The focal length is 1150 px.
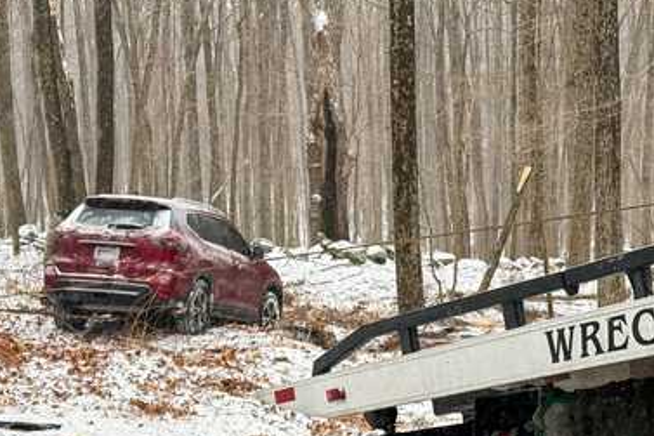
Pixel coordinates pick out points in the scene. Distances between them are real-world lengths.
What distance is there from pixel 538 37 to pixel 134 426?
67.5ft

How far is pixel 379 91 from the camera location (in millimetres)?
52041

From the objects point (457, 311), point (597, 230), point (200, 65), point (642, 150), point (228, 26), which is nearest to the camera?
point (457, 311)

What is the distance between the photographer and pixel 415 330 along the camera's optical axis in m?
5.36

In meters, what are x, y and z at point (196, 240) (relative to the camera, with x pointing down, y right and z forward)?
(0.31, -1.75, 15.53)

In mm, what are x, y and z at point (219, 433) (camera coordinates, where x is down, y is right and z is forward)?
(2077, -1039, 11075)

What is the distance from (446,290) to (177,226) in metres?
9.32

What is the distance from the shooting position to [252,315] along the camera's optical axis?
1742 cm

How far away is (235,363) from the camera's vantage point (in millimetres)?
14378

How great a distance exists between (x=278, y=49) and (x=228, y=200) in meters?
6.40

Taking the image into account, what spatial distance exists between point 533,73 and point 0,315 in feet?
44.2

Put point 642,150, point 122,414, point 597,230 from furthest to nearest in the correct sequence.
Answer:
point 642,150, point 597,230, point 122,414

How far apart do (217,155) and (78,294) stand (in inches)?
924

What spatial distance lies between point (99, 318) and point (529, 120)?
12.4 m

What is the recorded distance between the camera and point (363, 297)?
21.6m

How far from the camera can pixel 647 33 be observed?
138ft

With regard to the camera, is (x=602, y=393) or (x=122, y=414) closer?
(x=602, y=393)

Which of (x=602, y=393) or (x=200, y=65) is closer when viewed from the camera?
(x=602, y=393)

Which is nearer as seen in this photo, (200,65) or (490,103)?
(490,103)

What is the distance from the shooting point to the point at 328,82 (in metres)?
25.9

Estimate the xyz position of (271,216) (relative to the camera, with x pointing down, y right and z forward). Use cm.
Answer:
(-6, -225, 4675)

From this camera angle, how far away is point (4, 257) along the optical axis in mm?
23238

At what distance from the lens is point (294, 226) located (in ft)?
161
